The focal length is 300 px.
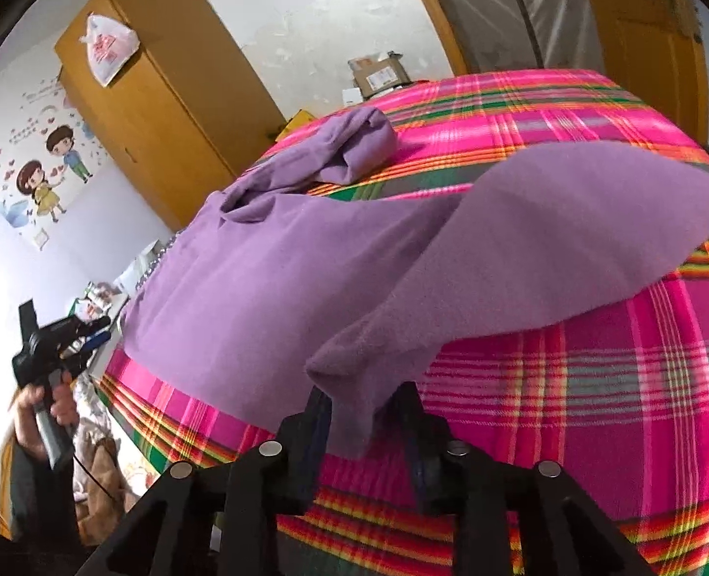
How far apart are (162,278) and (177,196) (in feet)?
3.90

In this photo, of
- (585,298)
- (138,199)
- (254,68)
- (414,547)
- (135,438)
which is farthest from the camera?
(138,199)

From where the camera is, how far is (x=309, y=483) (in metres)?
0.07

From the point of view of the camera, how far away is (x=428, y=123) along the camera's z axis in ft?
1.14

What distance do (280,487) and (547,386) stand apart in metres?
0.10

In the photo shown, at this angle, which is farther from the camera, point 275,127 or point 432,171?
point 275,127

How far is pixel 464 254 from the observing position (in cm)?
12.5

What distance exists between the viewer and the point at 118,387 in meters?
0.28

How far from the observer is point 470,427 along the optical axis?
0.345ft

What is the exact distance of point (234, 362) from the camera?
0.620 ft

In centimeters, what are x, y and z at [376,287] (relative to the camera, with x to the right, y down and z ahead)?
(1.2, 0.0, 17.0)

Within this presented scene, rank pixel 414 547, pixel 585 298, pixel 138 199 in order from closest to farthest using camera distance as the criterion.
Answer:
pixel 414 547 → pixel 585 298 → pixel 138 199

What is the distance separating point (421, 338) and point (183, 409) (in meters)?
0.19

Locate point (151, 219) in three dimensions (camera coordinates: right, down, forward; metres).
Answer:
(-1.303, -0.463, 1.608)

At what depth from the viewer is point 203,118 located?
41.90 inches

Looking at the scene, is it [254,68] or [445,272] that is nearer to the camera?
[445,272]

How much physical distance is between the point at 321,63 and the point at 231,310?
1511mm

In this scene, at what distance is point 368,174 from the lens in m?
0.30

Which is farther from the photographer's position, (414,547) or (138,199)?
(138,199)

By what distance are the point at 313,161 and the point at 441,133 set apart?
14.8 cm

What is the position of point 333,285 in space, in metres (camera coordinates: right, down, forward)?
(-0.013, -0.002, 0.186)

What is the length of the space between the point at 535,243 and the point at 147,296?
487 mm

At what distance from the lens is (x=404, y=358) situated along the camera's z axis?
0.12 m
